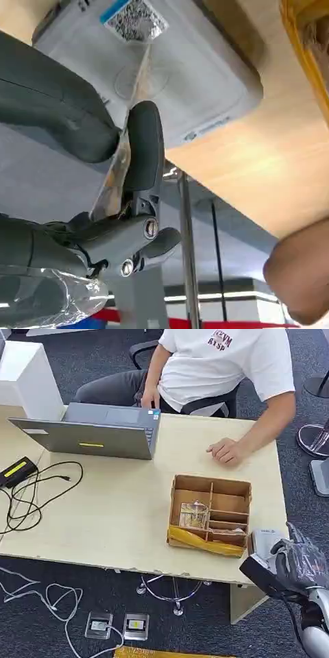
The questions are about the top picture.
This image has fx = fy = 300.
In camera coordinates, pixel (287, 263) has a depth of 51.9 centimetres.
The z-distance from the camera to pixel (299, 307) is 55.4 centimetres.
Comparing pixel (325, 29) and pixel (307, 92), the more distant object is pixel (307, 92).
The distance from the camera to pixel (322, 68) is 11.2 centimetres.
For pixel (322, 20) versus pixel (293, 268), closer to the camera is pixel (322, 20).
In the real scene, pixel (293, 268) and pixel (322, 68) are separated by 47.0 centimetres, point to point.
